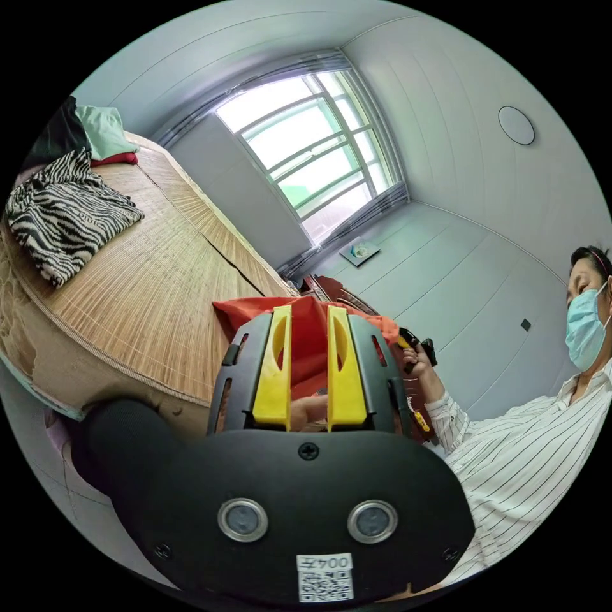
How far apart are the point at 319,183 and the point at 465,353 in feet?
9.487

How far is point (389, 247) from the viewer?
7.999 ft

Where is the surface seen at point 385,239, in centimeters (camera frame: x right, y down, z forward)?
(121.7, -115.0, 257.1)

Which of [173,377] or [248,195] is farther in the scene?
[248,195]

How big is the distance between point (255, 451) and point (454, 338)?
1.973m

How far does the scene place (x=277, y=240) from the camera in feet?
8.341

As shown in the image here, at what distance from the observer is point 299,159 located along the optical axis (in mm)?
1998

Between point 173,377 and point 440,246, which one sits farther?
point 440,246

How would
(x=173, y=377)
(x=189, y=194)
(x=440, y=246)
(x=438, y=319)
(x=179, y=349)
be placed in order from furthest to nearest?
(x=440, y=246) → (x=438, y=319) → (x=189, y=194) → (x=179, y=349) → (x=173, y=377)

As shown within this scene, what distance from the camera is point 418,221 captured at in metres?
2.420

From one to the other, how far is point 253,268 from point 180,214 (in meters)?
0.689

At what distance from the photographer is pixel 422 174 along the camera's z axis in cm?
209.5

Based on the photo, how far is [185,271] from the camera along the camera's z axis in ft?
1.560

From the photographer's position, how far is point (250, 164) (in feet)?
5.756

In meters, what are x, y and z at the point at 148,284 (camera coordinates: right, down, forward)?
(-0.357, -0.061, 0.305)

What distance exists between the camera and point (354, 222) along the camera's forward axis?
275.8 cm

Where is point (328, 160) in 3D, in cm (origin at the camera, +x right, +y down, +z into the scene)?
(30.4, -229.6, 214.6)

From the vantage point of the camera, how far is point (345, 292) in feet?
7.677

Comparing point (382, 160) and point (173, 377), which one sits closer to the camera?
point (173, 377)

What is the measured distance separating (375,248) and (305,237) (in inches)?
44.00

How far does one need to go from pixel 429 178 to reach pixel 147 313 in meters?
3.607

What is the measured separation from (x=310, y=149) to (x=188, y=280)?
8.827 ft

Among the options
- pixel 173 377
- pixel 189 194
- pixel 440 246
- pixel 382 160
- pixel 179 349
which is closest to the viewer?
pixel 173 377
